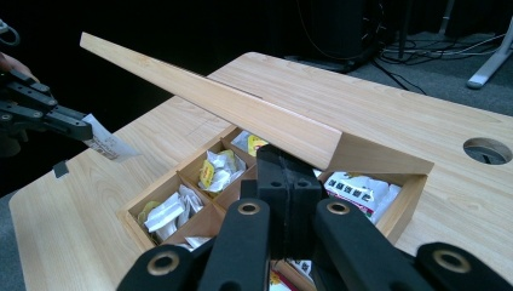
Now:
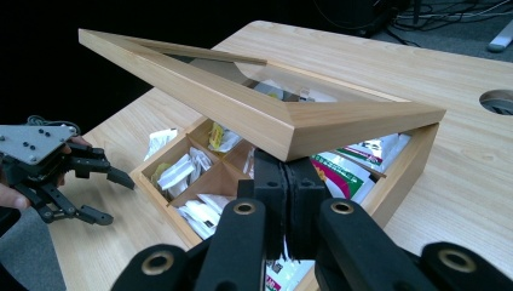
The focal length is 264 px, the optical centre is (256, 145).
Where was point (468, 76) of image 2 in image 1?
[452, 123]
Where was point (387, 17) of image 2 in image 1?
[374, 50]
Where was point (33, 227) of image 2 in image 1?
[3, 248]
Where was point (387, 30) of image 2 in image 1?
[374, 62]
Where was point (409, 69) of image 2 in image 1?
[397, 111]
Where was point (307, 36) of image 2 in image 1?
[300, 72]
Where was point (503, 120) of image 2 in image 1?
[485, 169]
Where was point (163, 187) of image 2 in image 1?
[151, 229]
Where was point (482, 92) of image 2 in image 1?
[465, 139]
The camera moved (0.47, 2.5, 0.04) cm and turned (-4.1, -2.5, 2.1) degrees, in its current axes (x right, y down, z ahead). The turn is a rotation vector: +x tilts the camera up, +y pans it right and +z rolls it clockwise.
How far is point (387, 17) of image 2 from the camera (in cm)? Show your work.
In image 1: (374, 50)
Lens distortion: small
Without the rotation = (374, 50) rotated by (4.1, 2.5, -2.1) degrees = (388, 21)
Parallax in y = 21 − 17 = 4 px, too small to triangulate
Estimated depth ≈ 167.1 cm
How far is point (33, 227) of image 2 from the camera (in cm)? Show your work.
In image 1: (3, 248)
Lens distortion: small
Without the rotation = (3, 248) rotated by (4.1, 2.5, -2.1) degrees = (33, 232)
Parallax in y = 232 − 227 = 5 px, too small to triangulate
Estimated depth ≈ 131.0 cm
